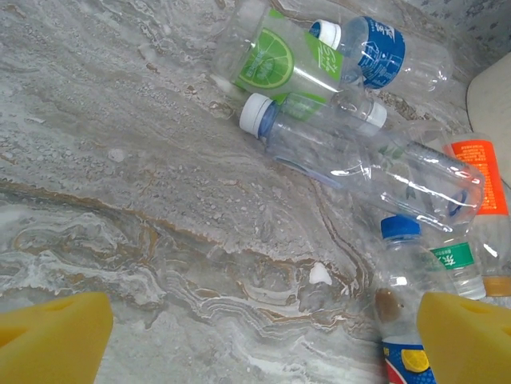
In the camera's view, which way, left or right, should the blue bottle at pixel (383,52) be pushed to move it away from the gripper?
=> right
Between the blue bottle at pixel (383,52) and the orange bottle at pixel (492,182), which has the larger pixel column number, counting from the image's left edge: the orange bottle at pixel (492,182) or the blue bottle at pixel (383,52)?
=> the orange bottle
If a sheet were pulled sideways across the picture so it covered the green bottle at pixel (275,64) before the orange bottle at pixel (492,182), which side would it come from, left or right?
=> left
If y increases upward from the bottom of the image, is the y of the orange bottle at pixel (492,182) minus the y of the blue bottle at pixel (383,52) positive or negative?
=> negative
